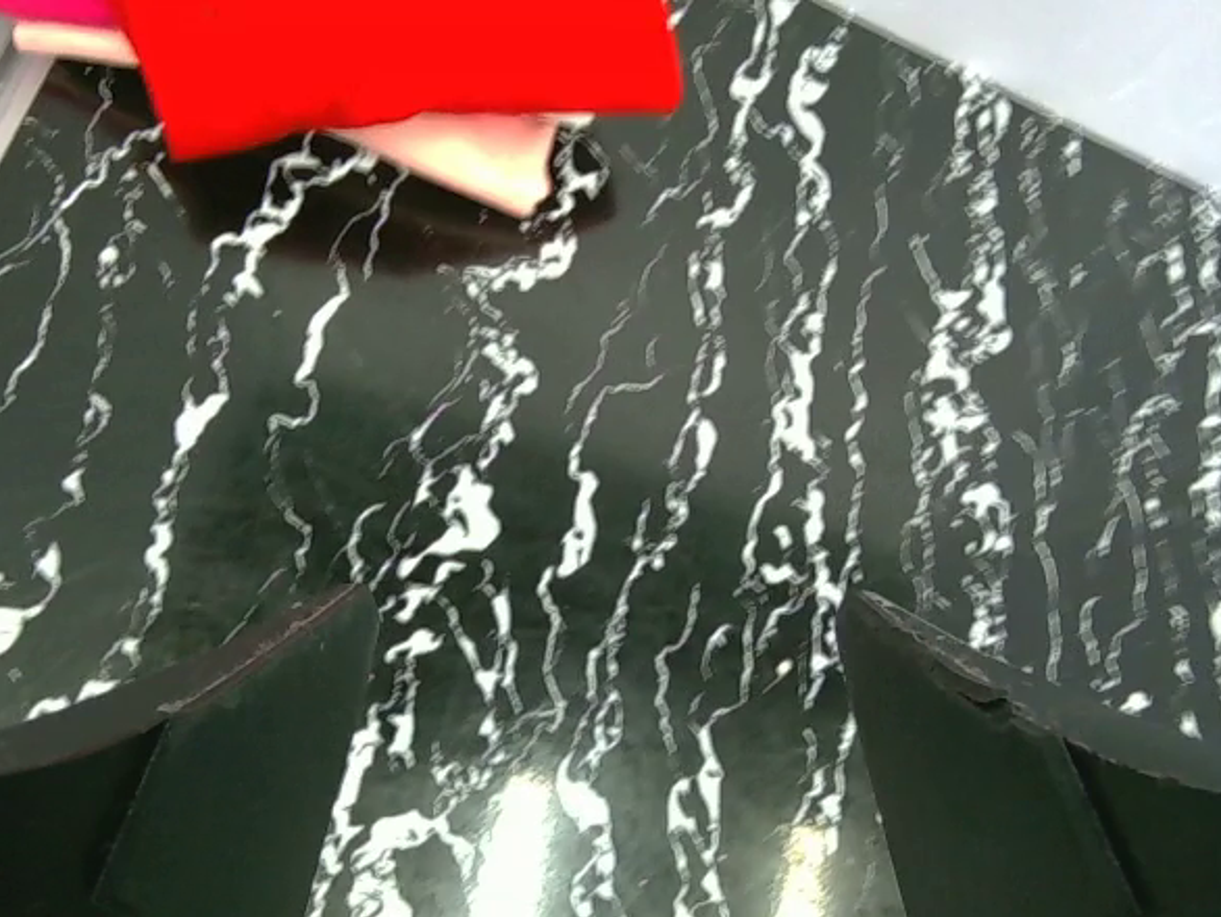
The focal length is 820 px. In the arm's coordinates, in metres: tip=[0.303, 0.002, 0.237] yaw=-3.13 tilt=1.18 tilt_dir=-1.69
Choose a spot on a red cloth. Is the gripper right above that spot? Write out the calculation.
Red cloth: pixel (244, 73)
Where the gripper would land: (447, 693)
Offset right in the picture ≈ -0.108 m
Offset up in the picture ≈ 0.237 m
Picture right, in the arm's axes = (cos(yaw), sin(yaw)) = (cos(-3.13), sin(-3.13)) = (-1.000, -0.012)
Picture up, in the arm's axes = (-sin(yaw), cos(yaw)) = (0.012, -1.000)
Move = offset right × picture right + offset up × picture up = -0.108 × (-1.000, -0.012) + 0.237 × (0.012, -1.000) = (0.111, -0.236) m
Target = tip + move = (0.303, 0.002) + (0.111, -0.236) = (0.414, -0.234) m
Distance to move = √(0.111² + (-0.236)²) = 0.261 m
Lined up (within 0.02 m)? 0.261 ≥ 0.02, so no
